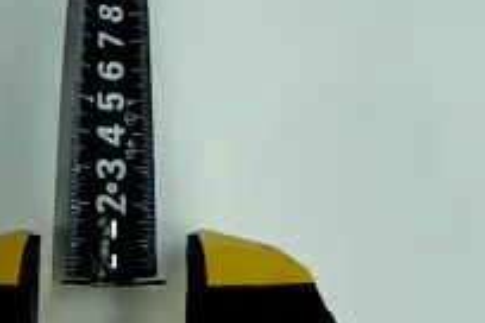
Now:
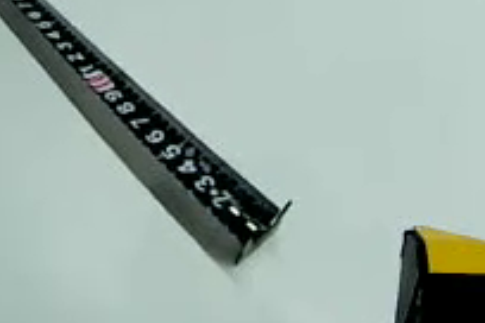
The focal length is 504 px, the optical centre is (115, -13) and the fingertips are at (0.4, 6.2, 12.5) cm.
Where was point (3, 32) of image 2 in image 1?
out of view
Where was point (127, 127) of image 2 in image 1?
[88, 38]
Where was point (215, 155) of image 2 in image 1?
[150, 143]
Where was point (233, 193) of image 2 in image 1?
[129, 207]
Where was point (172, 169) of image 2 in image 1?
[87, 126]
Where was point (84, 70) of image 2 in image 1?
out of view
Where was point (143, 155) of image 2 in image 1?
[74, 89]
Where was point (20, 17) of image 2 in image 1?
out of view
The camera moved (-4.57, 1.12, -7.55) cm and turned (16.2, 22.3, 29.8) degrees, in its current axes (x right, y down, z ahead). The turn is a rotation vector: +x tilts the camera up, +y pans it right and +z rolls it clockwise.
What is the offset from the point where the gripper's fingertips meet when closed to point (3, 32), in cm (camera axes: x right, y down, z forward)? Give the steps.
Match in image 1: out of view, so can't triangulate
Depth by eye ≈ 26.5 cm
Right of the camera = (x - centre x) × depth / focal length = (3 - 115) × 26.5 / 504 = -5.9 cm
Down from the camera = (y - centre y) × depth / focal length = (32 - (-13)) × 26.5 / 504 = 2.4 cm
Offset = (right, down, depth) - fingertips = (-5.9, 2.4, 26.5) - (0.4, 6.2, 12.5) = (-6.3, -3.8, 14.0) cm
Would closing now pinch that exact spot? no
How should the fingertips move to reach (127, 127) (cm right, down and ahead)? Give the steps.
Match in image 1: (88, 38)
Lens distortion: small
Corrected for the turn = (88, 38) rotated by (-16.2, -22.3, -29.8) degrees = (-49, 262)
Disparity in x = -49 - 127 = -176 px
Pixels from centre = -49 - 115 = -164 px
Depth = (focal length × move right - pixels from centre × move ahead) / disparity = (504 × (-4.57) - (-164) × (-7.55)) / (-176) = (-2303.28 - 1238.2) / (-176) = -3541.48 / (-176) = 20.1 cm
Right of the camera = (x - centre x) × depth / focal length = (127 - 115) × 20.1 / 504 = 0.5 cm
Down from the camera = (y - centre y) × depth / focal length = (127 - (-13)) × 20.1 / 504 = 5.6 cm
Offset = (right, down, depth) - fingertips = (0.5, 5.6, 20.1) - (0.4, 6.2, 12.5) = (0.1, -0.6, 7.6) cm
Would closing now pinch that exact spot? no
